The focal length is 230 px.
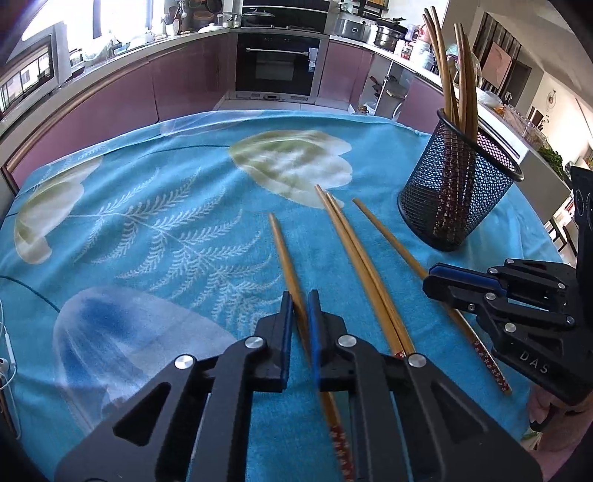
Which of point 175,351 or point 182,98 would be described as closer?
point 175,351

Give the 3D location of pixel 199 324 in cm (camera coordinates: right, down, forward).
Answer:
(-5.6, 4.8, 11.6)

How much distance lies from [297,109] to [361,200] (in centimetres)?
214.6

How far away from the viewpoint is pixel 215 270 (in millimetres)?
137

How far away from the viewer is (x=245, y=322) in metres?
0.122

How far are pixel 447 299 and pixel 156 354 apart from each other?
0.587 ft

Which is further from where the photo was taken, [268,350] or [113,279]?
[113,279]

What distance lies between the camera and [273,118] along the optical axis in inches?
9.57

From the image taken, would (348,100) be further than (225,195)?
Yes

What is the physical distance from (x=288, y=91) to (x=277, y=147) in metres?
2.220

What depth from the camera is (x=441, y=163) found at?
143mm

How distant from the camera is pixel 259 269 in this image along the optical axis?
0.142 meters

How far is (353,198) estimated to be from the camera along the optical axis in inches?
7.66

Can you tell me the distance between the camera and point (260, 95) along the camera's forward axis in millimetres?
1966

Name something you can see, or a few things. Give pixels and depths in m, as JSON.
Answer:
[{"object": "oven", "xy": [278, 67], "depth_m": 1.720}, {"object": "blue flowered cloth", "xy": [167, 208], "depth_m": 0.159}]

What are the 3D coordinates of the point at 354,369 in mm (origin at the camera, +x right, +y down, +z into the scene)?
(19, 43, 66)

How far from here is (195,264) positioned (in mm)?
136

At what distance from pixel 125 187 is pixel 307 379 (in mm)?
215
